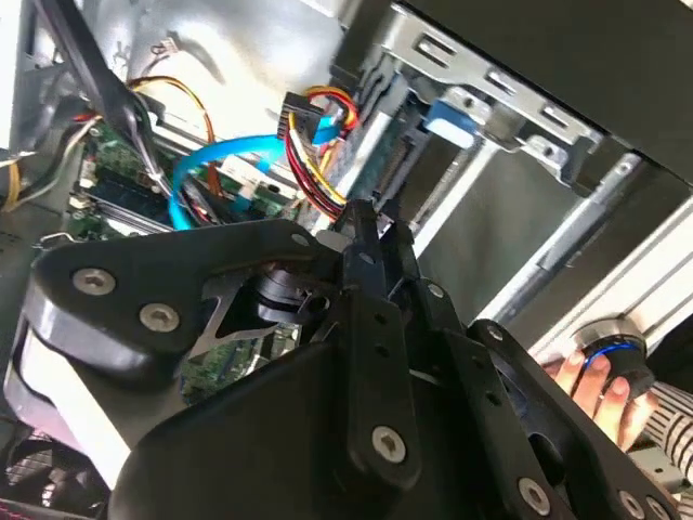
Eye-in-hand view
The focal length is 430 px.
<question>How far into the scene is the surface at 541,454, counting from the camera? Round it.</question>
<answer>9 cm or so.</answer>
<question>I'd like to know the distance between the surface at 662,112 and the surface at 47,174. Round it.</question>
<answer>About 36 cm.</answer>
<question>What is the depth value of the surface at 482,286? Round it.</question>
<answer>Its depth is about 24 cm.</answer>
